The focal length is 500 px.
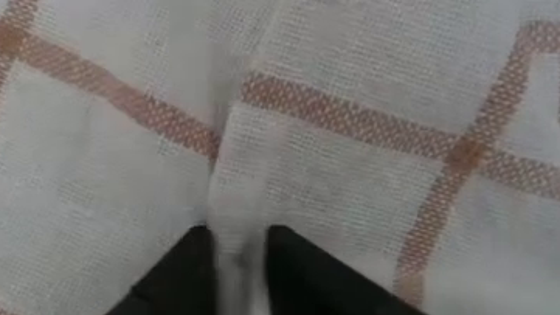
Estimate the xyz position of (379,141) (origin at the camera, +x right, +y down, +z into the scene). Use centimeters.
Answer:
(2.1, -0.3, 11.6)

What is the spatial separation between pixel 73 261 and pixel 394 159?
0.078 meters

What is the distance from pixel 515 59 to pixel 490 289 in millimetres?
51

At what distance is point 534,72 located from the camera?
121 millimetres

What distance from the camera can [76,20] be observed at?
4.47 inches

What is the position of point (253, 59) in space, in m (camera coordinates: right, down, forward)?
(-0.006, -0.022, 0.114)

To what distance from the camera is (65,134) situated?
11.4 cm

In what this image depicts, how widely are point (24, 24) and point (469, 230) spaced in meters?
0.114

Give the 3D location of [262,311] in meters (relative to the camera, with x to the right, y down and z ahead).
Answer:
(-0.004, 0.034, 0.112)

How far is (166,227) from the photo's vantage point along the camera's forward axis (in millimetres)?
114

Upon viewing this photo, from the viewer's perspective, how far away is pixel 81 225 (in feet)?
0.372

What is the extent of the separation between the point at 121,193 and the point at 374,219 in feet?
0.192

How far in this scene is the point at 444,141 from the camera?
0.118 meters

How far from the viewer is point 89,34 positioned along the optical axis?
0.114m

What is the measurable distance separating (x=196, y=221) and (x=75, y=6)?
0.191ft

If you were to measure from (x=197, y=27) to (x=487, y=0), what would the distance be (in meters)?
0.064

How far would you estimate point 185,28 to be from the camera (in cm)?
11.5

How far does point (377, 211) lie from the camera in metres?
0.118
